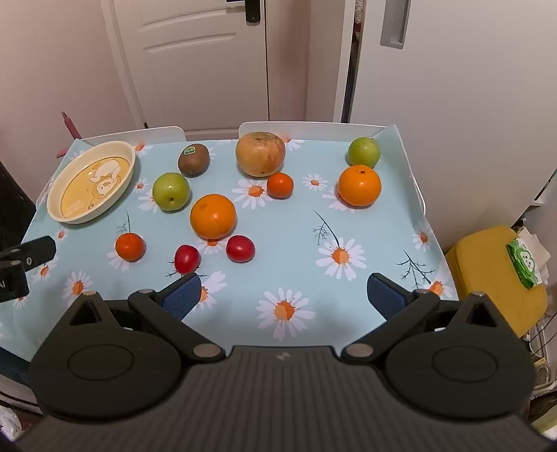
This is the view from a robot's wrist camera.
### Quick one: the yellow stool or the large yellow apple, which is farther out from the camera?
The yellow stool.

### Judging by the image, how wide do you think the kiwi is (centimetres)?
5.3 cm.

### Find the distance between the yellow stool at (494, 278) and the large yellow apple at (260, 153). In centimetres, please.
81.2 cm.

